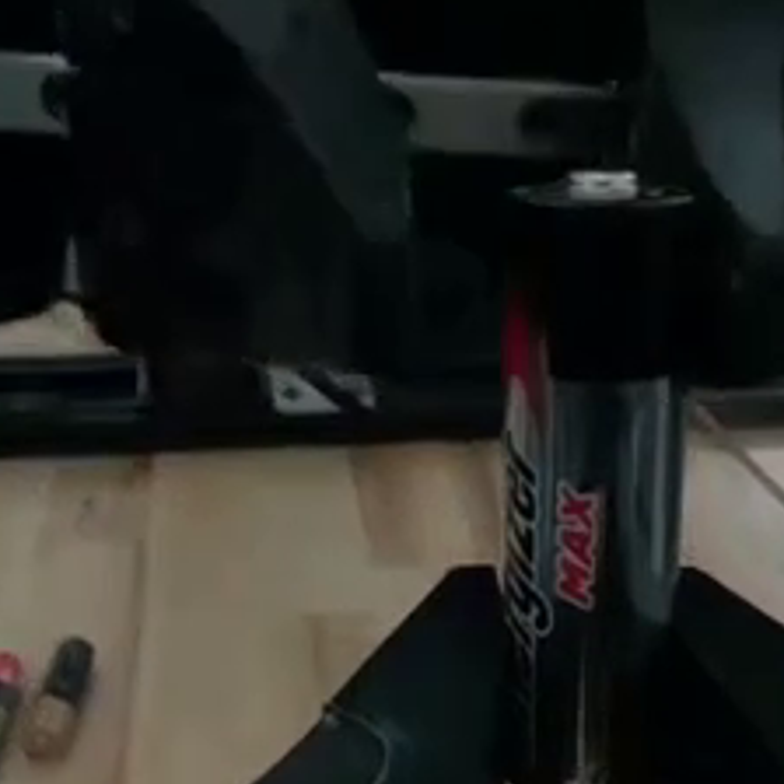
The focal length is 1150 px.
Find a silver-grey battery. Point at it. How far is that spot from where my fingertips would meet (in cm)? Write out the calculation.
Where the fingertips would meet: pixel (565, 619), depth ≈ 10.9 cm
Silver-grey battery: pixel (596, 400), depth ≈ 8.4 cm
Forward = object depth − fingertip depth = 8.4 − 10.9 = -2.5 cm
Right of the fingertips ≈ 0.0 cm
Down from the fingertips ≈ -2.0 cm
Distance = √(forward² + right² + down²) = √((-2.5)² + 0.0² + (-2.0)²) = 3.2 cm
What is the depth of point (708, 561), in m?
0.495
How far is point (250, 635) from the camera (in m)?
0.442
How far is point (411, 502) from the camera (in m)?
0.529
